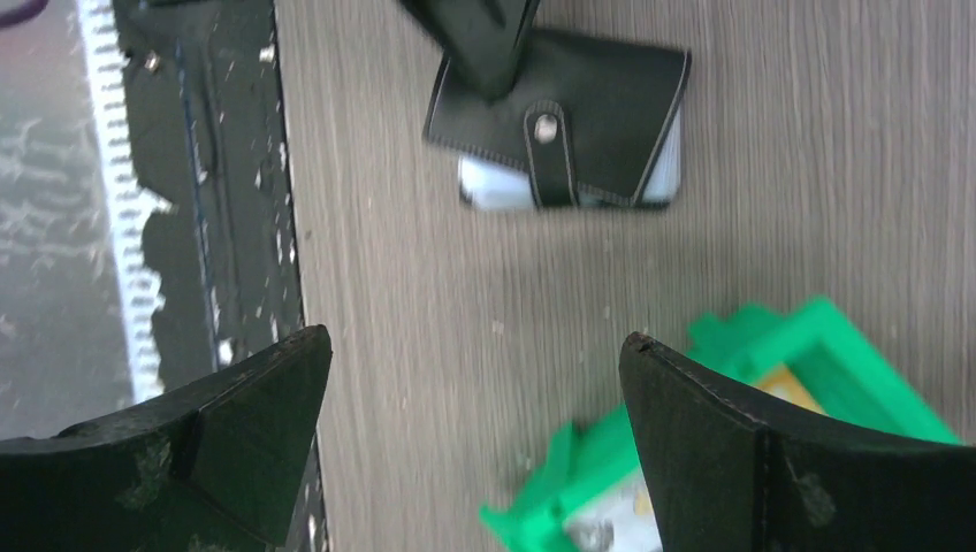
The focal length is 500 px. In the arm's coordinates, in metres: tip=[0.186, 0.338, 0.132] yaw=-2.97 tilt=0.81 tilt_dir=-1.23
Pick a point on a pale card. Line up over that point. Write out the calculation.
Pale card: at (610, 519)
Spot straight below the gripper: (515, 298)
Error right in the picture ~ 0.051 m
Error up in the picture ~ -0.106 m
Picture right, in the arm's axes = (cos(yaw), sin(yaw)) = (cos(-2.97), sin(-2.97)) = (-0.985, -0.171)
Picture up, in the arm's axes = (-sin(yaw), cos(yaw)) = (0.171, -0.985)
Move = error right * picture right + error up * picture up = 0.051 * (-0.985, -0.171) + (-0.106) * (0.171, -0.985) = (-0.068, 0.096) m
Target = tip + move = (0.186, 0.338) + (-0.068, 0.096) = (0.118, 0.434) m
Length of the move = sqrt((-0.068)**2 + 0.096**2) = 0.118 m
Lined up before the move (within 0.02 m)? 0.118 >= 0.02, so no
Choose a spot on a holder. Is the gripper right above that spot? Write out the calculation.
Holder: at (576, 114)
Spot straight below the gripper: (515, 298)
Error right in the picture ~ 0.031 m
Error up in the picture ~ 0.086 m
Picture right, in the arm's axes = (cos(yaw), sin(yaw)) = (cos(-2.97), sin(-2.97)) = (-0.985, -0.171)
Picture up, in the arm's axes = (-sin(yaw), cos(yaw)) = (0.171, -0.985)
Move = error right * picture right + error up * picture up = 0.031 * (-0.985, -0.171) + 0.086 * (0.171, -0.985) = (-0.016, -0.090) m
Target = tip + move = (0.186, 0.338) + (-0.016, -0.090) = (0.170, 0.248) m
Length of the move = sqrt((-0.016)**2 + (-0.090)**2) = 0.091 m
Lined up (within 0.02 m)? 0.091 >= 0.02, so no
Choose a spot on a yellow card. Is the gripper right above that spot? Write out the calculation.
Yellow card: at (798, 389)
Spot straight below the gripper: (515, 298)
Error right in the picture ~ 0.131 m
Error up in the picture ~ -0.036 m
Picture right, in the arm's axes = (cos(yaw), sin(yaw)) = (cos(-2.97), sin(-2.97)) = (-0.985, -0.171)
Picture up, in the arm's axes = (-sin(yaw), cos(yaw)) = (0.171, -0.985)
Move = error right * picture right + error up * picture up = 0.131 * (-0.985, -0.171) + (-0.036) * (0.171, -0.985) = (-0.135, 0.013) m
Target = tip + move = (0.186, 0.338) + (-0.135, 0.013) = (0.051, 0.351) m
Length of the move = sqrt((-0.135)**2 + 0.013**2) = 0.136 m
Lined up (within 0.02 m)? 0.136 >= 0.02, so no
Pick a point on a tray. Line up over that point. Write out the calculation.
Tray: at (738, 351)
Spot straight below the gripper: (515, 298)
Error right in the picture ~ 0.090 m
Error up in the picture ~ -0.009 m
Picture right, in the arm's axes = (cos(yaw), sin(yaw)) = (cos(-2.97), sin(-2.97)) = (-0.985, -0.171)
Picture up, in the arm's axes = (-sin(yaw), cos(yaw)) = (0.171, -0.985)
Move = error right * picture right + error up * picture up = 0.090 * (-0.985, -0.171) + (-0.009) * (0.171, -0.985) = (-0.090, -0.007) m
Target = tip + move = (0.186, 0.338) + (-0.090, -0.007) = (0.096, 0.331) m
Length of the move = sqrt((-0.090)**2 + (-0.007)**2) = 0.090 m
Lined up before the move (within 0.02 m)? 0.090 >= 0.02, so no
